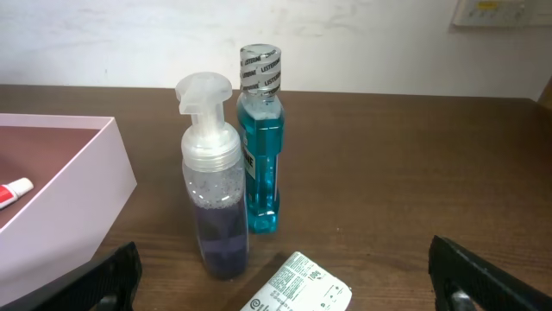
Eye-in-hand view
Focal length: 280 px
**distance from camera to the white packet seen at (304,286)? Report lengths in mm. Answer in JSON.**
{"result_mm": 209}

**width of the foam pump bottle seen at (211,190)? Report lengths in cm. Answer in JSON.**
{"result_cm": 4.2}

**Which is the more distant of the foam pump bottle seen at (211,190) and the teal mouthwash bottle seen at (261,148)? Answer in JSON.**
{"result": "teal mouthwash bottle"}

